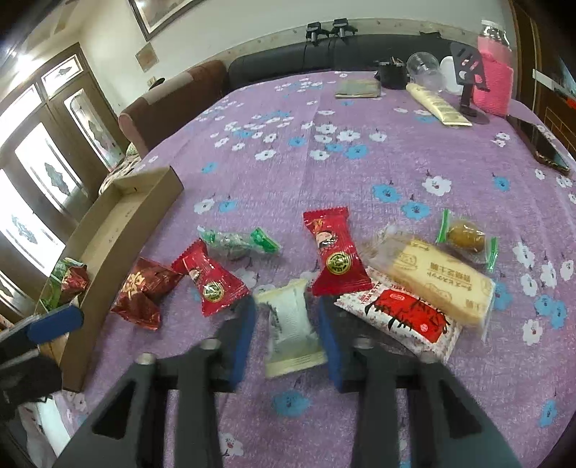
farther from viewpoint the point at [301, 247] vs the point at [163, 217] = The point at [163, 217].
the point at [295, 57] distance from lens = 1033 millimetres.
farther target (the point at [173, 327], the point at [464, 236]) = The point at [173, 327].
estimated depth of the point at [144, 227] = 214 millimetres.
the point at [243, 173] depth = 242 millimetres.
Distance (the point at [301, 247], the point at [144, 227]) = 181 millimetres.
